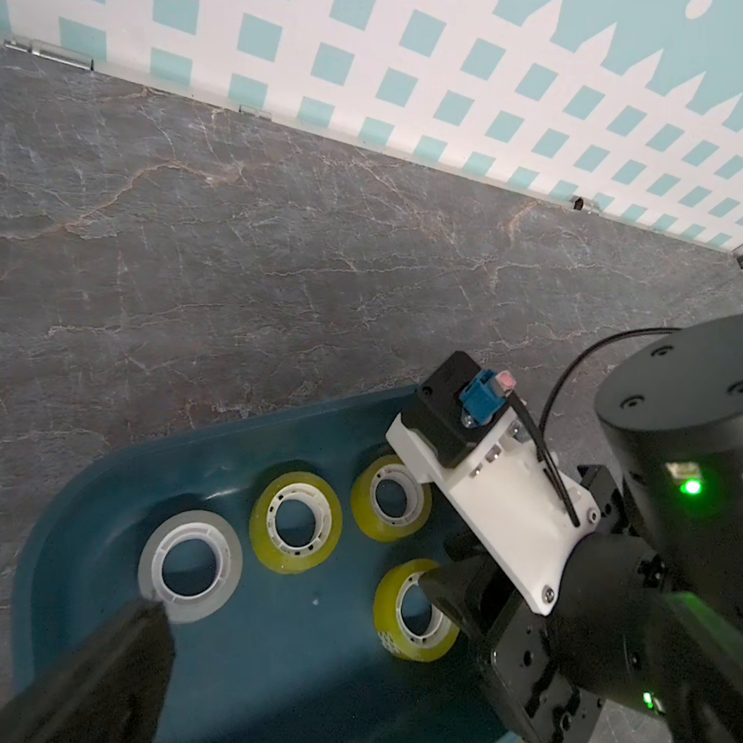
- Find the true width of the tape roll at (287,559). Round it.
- 0.05 meters
